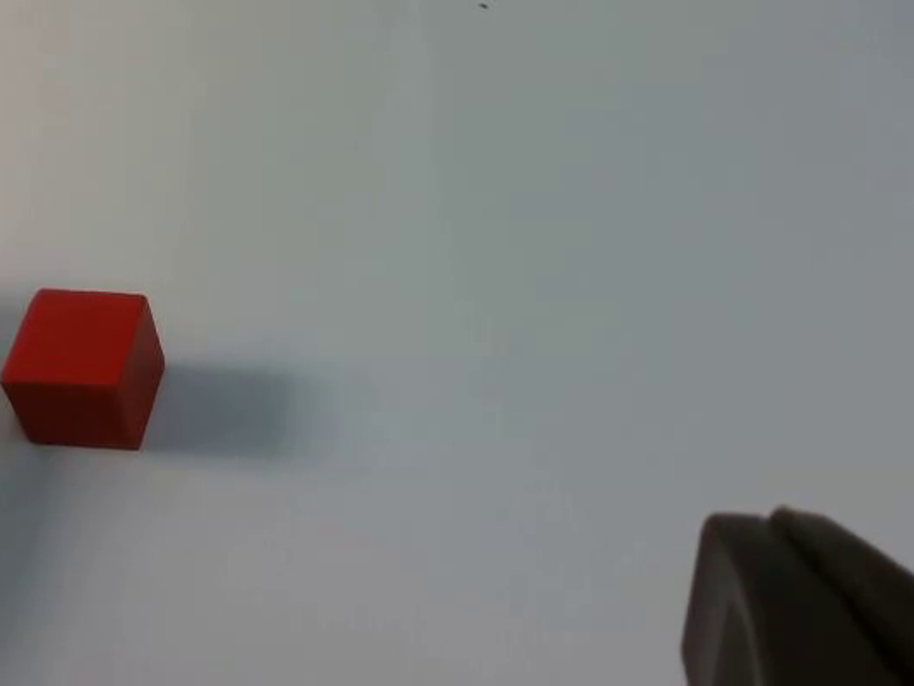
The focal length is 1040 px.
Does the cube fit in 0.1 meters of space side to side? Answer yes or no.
yes
